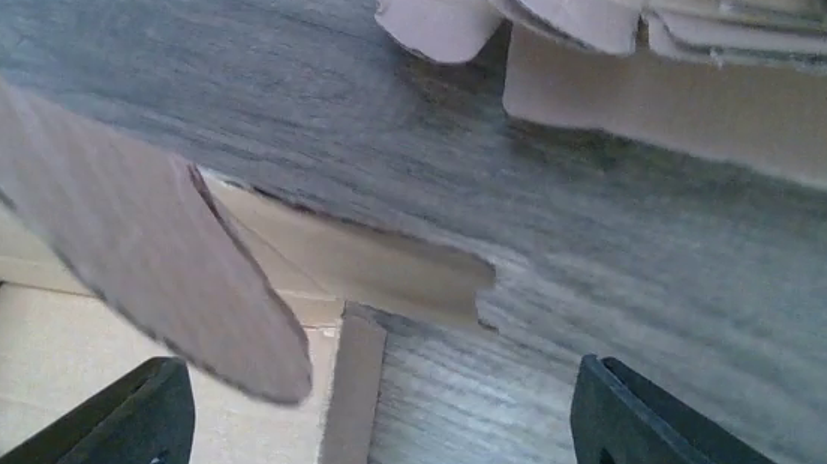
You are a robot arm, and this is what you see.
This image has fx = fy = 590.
Along the approach vector, what's the offset from the TCP to the box seen at (x=5, y=342)?
About 12.1 centimetres.
From the wrist camera view, is the box seen at (x=5, y=342) on the gripper's left side? True or false?
True
